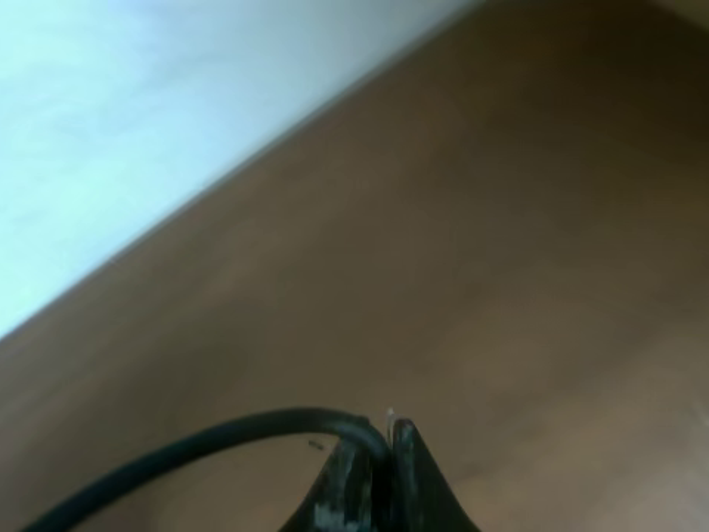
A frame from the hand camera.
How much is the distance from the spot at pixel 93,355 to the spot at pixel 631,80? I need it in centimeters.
61.9 centimeters
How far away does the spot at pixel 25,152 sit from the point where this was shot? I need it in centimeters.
45.0 centimeters
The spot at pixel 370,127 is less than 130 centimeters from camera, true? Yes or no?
yes
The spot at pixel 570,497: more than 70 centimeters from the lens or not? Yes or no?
no
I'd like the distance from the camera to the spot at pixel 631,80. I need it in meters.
0.452 meters
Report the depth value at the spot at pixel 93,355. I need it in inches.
20.7 inches
